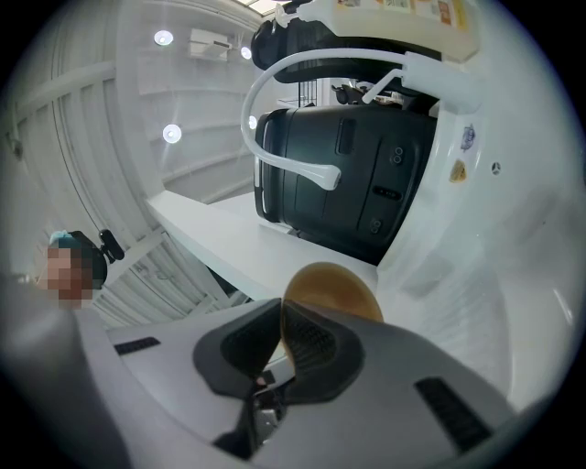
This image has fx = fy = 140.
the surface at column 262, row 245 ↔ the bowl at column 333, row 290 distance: 39.5 centimeters
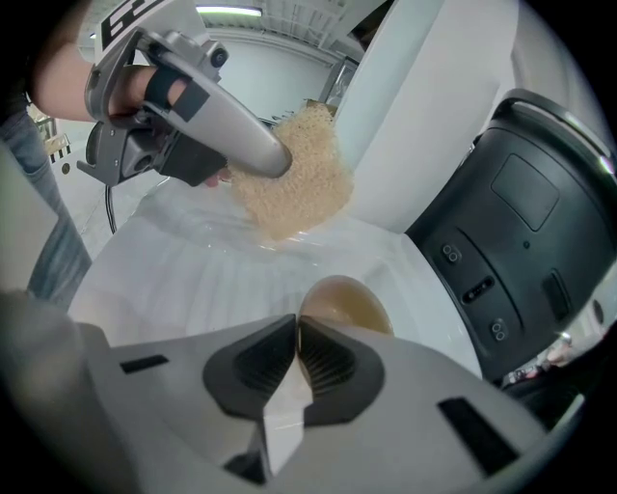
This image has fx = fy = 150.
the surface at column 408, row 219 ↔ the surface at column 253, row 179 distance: 37.9 centimeters
